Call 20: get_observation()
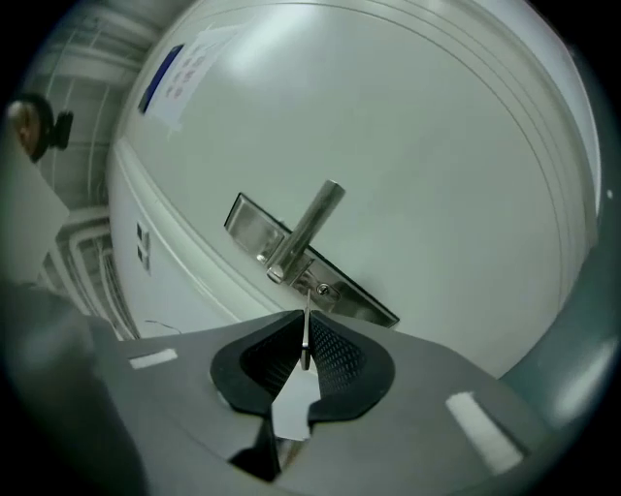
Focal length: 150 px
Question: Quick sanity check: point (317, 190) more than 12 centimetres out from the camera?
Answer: Yes.

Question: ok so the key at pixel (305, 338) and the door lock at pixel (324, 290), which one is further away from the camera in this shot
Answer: The door lock.

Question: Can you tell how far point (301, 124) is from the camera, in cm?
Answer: Approx. 15.7 centimetres.

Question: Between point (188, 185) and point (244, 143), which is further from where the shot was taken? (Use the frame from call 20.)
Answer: Point (188, 185).

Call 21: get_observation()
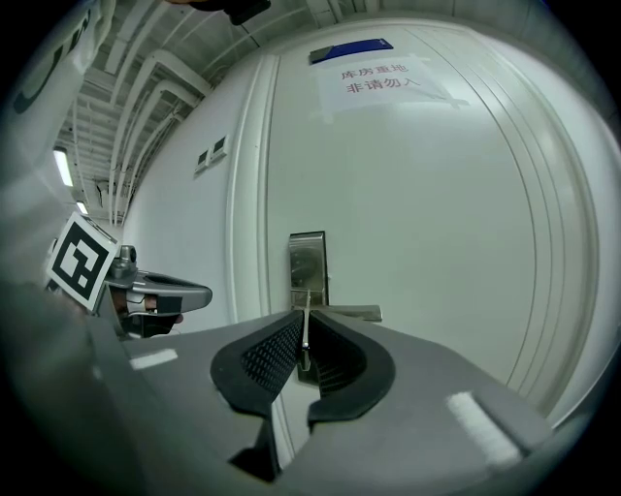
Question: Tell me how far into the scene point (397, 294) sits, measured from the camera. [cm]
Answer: Approx. 20.2 centimetres.

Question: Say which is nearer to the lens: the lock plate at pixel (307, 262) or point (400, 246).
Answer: Point (400, 246).

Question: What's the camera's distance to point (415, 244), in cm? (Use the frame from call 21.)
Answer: Approx. 19.7 centimetres.

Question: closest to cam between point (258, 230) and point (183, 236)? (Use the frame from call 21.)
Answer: Point (258, 230).

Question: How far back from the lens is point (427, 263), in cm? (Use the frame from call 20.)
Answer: Approx. 16.9 centimetres.

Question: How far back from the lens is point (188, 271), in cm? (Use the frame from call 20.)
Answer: Approx. 25.8 centimetres.

